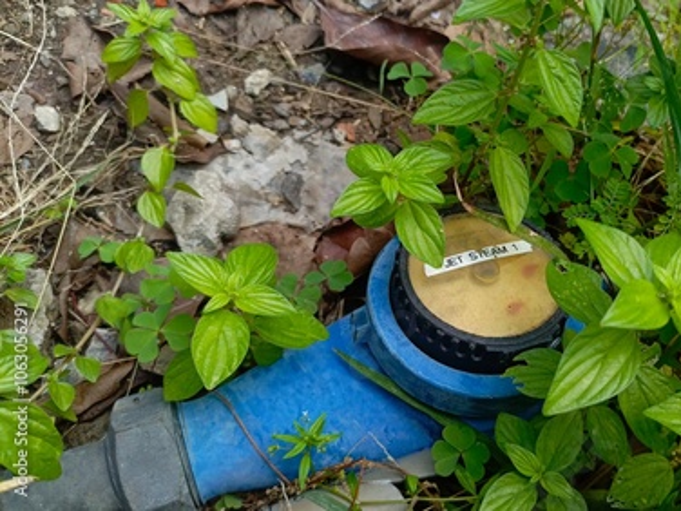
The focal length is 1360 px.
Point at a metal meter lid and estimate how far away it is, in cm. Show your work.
Position in the image: (477, 298)
Edges: (392, 287), (564, 316)
Size in the image = √((564 - 392)² + (316 - 287)²) = 174 px
Actual size ≈ 8.2 cm
Depth = focal length · actual size / size in the image = 1360 · 8.2 / 174 = 64.1 cm
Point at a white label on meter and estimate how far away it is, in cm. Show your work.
Position in the image: (479, 256)
Edges: (424, 270), (529, 243)
Size in the image = √((529 - 424)² + (270 - 243)²) = 108 px
Actual size ≈ 5.2 cm
Depth = focal length · actual size / size in the image = 1360 · 5.2 / 108 = 65.5 cm
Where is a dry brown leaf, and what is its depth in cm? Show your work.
Position in the image: (383, 40)
Edges: (321, 24), (442, 55)
Size in the image = √((442 - 321)² + (55 - 24)²) = 125 px
Actual size ≈ 7.1 cm
Depth = focal length · actual size / size in the image = 1360 · 7.1 / 125 = 77.2 cm
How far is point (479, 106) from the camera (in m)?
0.619
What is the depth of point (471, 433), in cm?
64.4
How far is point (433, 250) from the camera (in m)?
0.592
